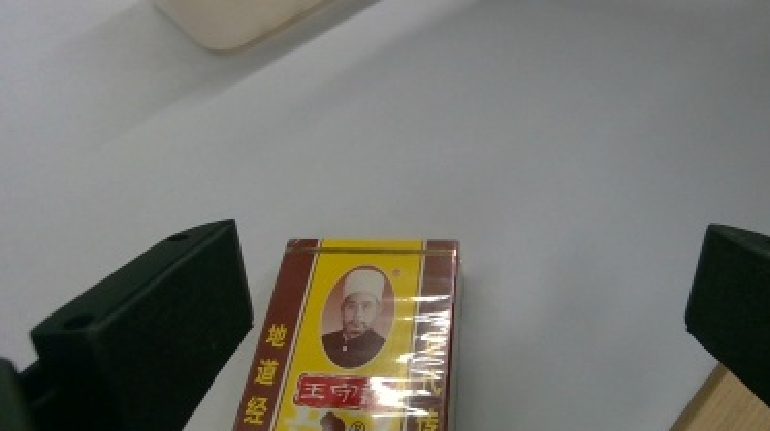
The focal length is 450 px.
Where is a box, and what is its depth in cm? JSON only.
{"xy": [341, 423], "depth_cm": 11.8}
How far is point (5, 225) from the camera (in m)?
0.205
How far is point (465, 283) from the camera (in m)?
0.164
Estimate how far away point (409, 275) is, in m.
0.140
